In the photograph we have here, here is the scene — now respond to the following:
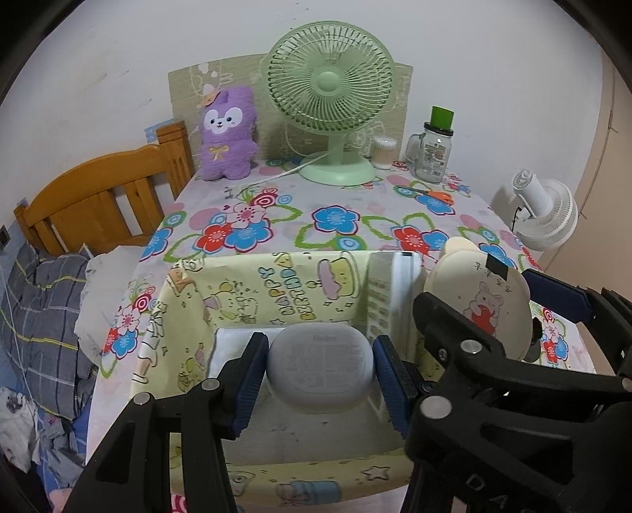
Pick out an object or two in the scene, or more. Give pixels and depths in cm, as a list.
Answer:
- yellow box (197,315): 18.5 cm

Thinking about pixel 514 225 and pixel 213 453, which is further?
pixel 514 225

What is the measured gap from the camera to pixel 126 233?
0.61 m

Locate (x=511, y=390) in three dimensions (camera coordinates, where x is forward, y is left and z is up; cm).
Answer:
(4.3, -5.1, -3.0)

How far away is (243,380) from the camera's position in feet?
0.25

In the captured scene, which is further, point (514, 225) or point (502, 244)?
point (514, 225)

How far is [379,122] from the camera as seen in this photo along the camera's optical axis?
1.711ft

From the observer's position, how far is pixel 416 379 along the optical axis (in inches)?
3.09

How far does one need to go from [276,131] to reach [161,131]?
0.29 meters

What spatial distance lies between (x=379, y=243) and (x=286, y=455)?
28.9 cm

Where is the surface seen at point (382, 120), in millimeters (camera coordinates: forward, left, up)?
(517, -164, 399)

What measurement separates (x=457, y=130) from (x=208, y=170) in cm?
68.1

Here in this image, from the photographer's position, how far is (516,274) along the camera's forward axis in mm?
114

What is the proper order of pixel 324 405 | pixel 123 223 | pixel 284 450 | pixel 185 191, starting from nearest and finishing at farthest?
pixel 324 405 < pixel 284 450 < pixel 185 191 < pixel 123 223

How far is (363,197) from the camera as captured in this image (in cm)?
43.3

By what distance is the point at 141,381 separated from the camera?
0.10 meters

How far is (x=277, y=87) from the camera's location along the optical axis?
12.18 inches

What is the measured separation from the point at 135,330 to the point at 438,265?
1.021ft
